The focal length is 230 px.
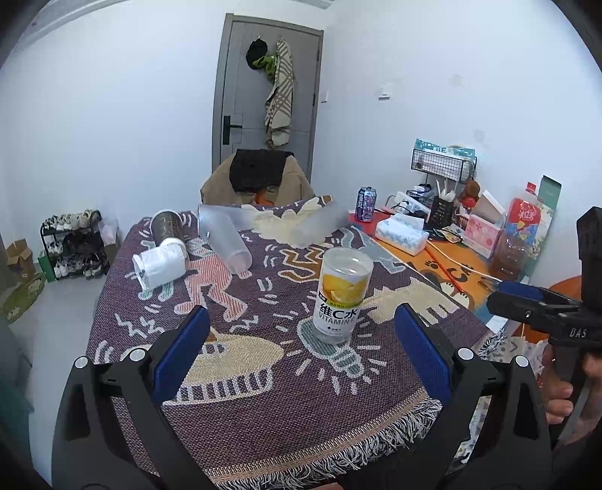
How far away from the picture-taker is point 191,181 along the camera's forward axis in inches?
66.92

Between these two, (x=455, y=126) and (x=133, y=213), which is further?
(x=133, y=213)

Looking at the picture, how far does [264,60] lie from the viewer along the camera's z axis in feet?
4.574

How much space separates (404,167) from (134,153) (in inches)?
75.17

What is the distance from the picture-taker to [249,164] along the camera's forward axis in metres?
1.148

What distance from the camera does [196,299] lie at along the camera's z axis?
14.40 inches

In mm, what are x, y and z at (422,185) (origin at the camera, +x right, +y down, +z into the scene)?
(576, -267, 967)

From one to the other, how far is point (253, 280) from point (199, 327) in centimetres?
34.7

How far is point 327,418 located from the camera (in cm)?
20.8

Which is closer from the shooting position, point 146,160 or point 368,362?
point 368,362

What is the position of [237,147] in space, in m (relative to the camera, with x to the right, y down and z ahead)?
(-0.524, -0.767, 1.742)

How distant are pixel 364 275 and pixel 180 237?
1.276ft

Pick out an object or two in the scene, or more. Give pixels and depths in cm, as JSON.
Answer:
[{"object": "lemon-slice label", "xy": [340, 297], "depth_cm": 26.6}, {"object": "patterned purple cloth", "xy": [240, 384], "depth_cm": 24.0}]

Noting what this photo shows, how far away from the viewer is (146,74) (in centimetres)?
111.6

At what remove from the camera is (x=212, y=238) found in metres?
0.470

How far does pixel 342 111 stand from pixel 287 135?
487mm

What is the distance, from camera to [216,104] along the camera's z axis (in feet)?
4.919
